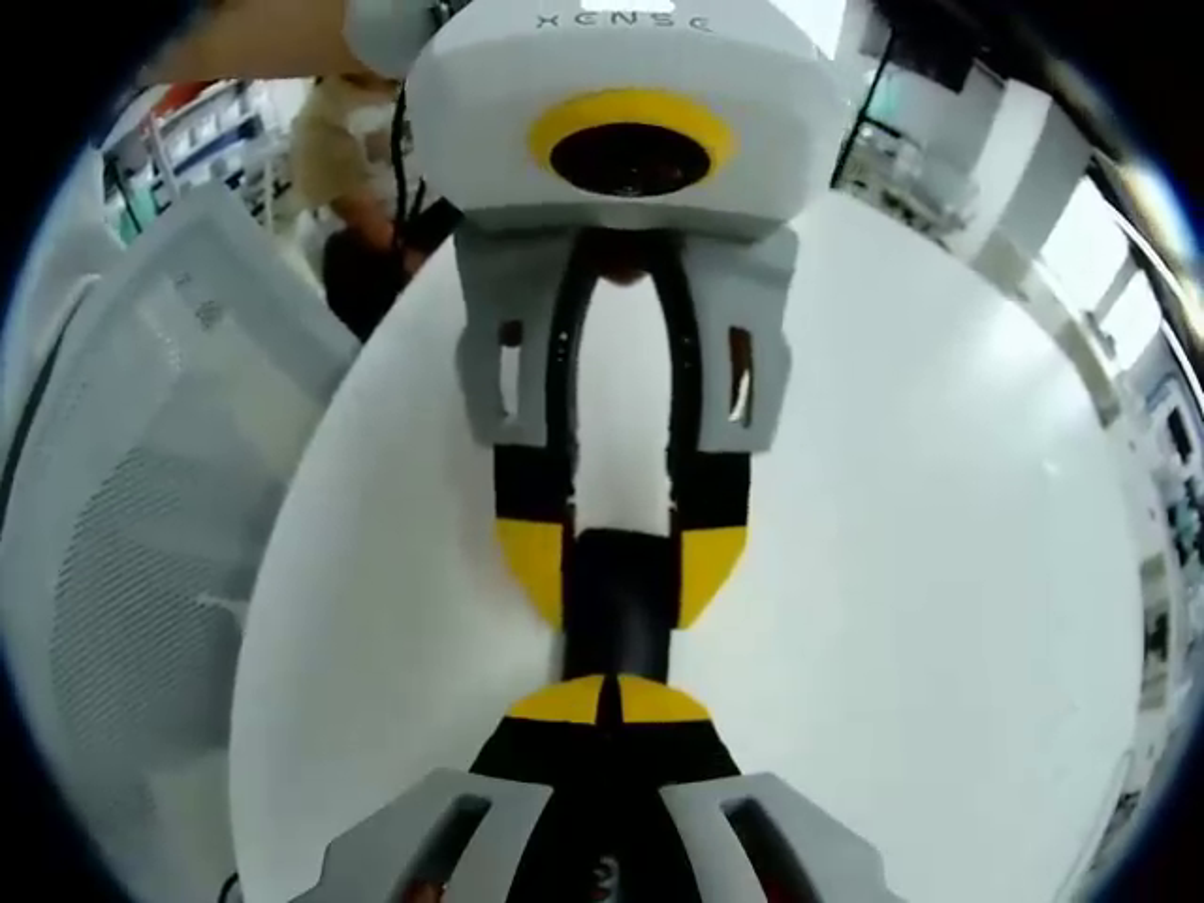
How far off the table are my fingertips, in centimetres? Roughly 1.8 centimetres.
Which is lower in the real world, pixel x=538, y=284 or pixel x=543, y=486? Pixel x=543, y=486.
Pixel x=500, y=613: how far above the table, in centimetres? Roughly 0.0 centimetres.
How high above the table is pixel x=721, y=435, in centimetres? Roughly 7.0 centimetres.
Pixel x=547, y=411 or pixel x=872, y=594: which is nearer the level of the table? Pixel x=872, y=594.
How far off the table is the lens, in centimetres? Roughly 15.6 centimetres.
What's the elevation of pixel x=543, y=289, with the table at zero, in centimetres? Roughly 9.5 centimetres.
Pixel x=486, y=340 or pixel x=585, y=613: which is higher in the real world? Pixel x=486, y=340.
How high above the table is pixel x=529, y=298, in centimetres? Roughly 9.2 centimetres.
